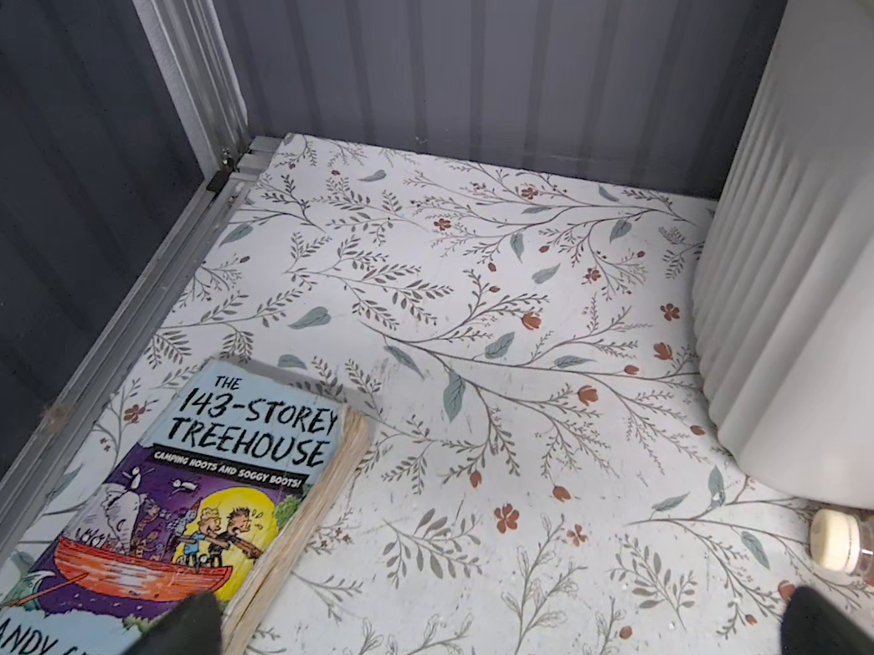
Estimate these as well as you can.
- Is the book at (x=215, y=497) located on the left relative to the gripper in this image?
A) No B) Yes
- B
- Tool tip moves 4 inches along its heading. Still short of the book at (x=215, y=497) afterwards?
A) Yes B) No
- A
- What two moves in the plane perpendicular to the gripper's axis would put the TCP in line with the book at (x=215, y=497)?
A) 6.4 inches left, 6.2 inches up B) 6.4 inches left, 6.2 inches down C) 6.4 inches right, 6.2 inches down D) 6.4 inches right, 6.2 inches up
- B
